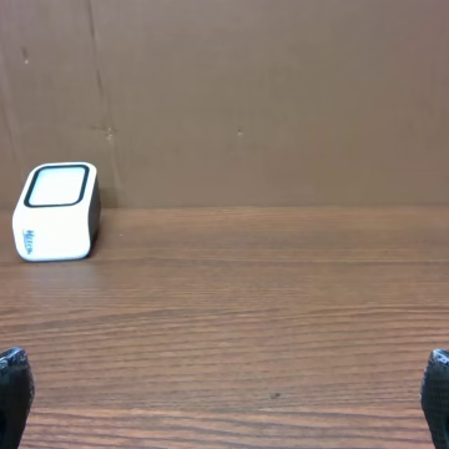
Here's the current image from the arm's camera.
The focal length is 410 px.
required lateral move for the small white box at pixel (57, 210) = left
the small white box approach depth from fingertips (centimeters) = 37.5
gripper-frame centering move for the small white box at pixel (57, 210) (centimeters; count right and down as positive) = (-20.3, 11.7)
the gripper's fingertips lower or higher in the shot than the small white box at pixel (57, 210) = lower
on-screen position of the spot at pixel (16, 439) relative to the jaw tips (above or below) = below
